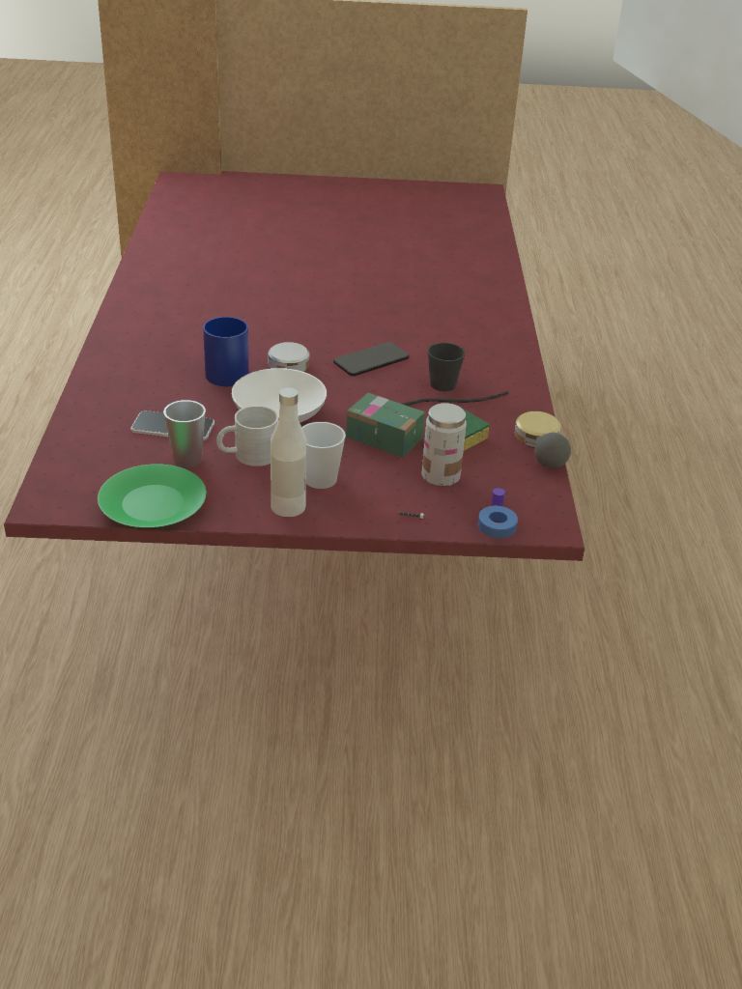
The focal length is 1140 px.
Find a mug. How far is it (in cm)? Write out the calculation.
Position in the image: (251, 435)
Edge pixels: (241, 461), (251, 405)
Apparent span = sqrt((251 - 241)**2 + (461 - 405)**2) = 57 px
Real span ~ 10.7 cm
Distance from the camera = focal length * real span / apparent span = 1140 * 10.7 / 57 = 214.0 cm
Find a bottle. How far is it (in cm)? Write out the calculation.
Position in the image: (288, 459)
Edge pixels: (271, 452), (305, 452)
Apparent span = 305 - 271 = 34 px
Real span ~ 5.8 cm
Distance from the camera = focal length * real span / apparent span = 1140 * 5.8 / 34 = 194.5 cm
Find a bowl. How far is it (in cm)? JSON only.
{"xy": [270, 385], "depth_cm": 226.4}
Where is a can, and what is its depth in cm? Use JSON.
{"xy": [534, 427], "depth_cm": 215.4}
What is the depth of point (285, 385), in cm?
226.7
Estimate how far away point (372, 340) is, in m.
2.473
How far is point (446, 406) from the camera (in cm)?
200.4
